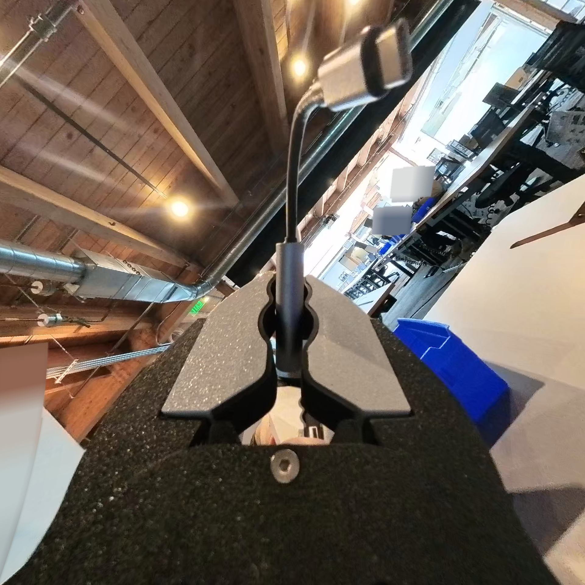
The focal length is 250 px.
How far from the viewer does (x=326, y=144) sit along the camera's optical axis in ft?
13.382

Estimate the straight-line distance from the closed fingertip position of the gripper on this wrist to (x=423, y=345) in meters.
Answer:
0.447

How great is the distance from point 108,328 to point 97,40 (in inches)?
118.30

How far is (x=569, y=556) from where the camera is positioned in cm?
16.8

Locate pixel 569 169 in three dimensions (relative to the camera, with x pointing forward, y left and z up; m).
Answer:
(1.804, -2.032, 0.903)

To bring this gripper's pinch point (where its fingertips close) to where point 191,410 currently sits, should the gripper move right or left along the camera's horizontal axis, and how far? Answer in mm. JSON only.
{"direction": "left", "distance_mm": 24}

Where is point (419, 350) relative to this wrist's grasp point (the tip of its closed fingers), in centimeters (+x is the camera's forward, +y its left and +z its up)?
(34.5, -25.5, -12.5)

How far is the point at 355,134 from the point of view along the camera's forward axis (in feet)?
15.063

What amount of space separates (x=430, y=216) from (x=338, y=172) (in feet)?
8.109

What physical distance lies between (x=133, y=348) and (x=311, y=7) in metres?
5.621

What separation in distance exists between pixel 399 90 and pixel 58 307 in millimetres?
6368

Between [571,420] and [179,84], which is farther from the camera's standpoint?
[179,84]

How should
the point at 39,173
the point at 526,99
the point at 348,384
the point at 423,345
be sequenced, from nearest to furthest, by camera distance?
the point at 348,384
the point at 423,345
the point at 39,173
the point at 526,99

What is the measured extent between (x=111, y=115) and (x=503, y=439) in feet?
10.034

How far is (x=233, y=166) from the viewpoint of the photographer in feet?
12.208

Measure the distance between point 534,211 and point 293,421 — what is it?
2.432 ft

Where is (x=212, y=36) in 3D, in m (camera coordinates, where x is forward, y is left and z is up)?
(2.342, 0.763, 2.440)

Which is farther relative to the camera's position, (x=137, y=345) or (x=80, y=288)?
(x=137, y=345)

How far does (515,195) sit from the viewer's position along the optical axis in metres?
2.647

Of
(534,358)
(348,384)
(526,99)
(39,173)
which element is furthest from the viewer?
(526,99)

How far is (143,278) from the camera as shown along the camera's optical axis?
8.371 feet

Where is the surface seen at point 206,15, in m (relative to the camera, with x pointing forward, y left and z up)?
(2.190, 0.765, 2.467)

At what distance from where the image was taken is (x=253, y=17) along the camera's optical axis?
226.3 cm

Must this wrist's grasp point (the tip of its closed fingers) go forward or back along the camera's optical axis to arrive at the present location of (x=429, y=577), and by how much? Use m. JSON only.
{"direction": "back", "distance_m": 0.107}

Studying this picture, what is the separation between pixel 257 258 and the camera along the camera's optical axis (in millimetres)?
4542

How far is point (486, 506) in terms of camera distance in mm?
47

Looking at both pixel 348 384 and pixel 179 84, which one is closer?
pixel 348 384
